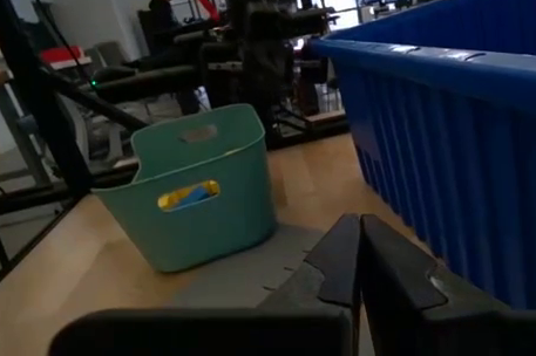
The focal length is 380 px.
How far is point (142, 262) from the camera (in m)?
0.46
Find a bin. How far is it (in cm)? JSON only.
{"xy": [204, 148], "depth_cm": 56.7}
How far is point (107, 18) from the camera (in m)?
4.32
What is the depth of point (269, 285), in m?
0.37
